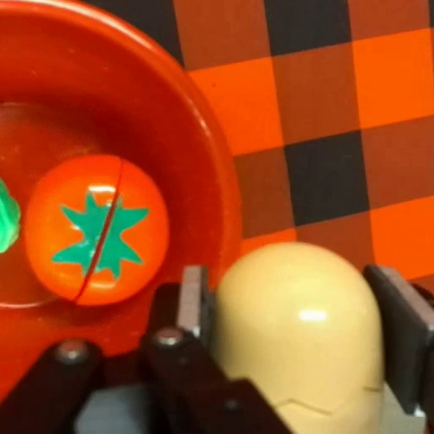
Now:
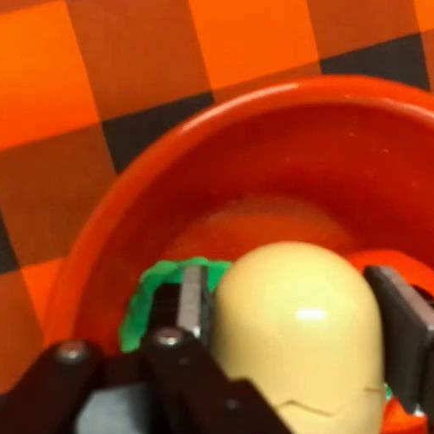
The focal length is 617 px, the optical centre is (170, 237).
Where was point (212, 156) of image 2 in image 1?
out of view
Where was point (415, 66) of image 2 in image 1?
[164, 5]
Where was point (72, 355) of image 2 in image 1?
on the gripper
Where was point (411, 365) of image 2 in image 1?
on the gripper
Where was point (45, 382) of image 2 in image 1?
on the gripper
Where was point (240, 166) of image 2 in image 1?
out of view
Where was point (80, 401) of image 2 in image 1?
on the gripper
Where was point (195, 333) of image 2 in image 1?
on the gripper
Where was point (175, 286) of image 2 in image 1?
on the gripper
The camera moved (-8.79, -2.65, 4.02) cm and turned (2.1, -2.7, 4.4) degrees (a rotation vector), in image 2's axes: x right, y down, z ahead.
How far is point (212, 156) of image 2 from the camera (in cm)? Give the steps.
Same point in image 1: out of view, so can't triangulate
Depth ≈ 18.4 cm
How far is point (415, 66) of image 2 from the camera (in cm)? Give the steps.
Same point in image 1: (164, 5)
Lens distortion: small
With the camera's turn undone = (164, 5) rotated by (-2.1, 2.7, -4.4) degrees = (176, 30)
Parallax in x = 176 − 415 = -239 px
Pixels from centre = 176 − 170 = 6 px
Depth = (focal length × move right − pixels from centre × move ahead) ÷ parallax = (617 × (-8.79) − 6 × 4.02) ÷ (-239) = (-5423.43 − 24.12) ÷ (-239) = -5447.55 ÷ (-239) = 22.8 cm
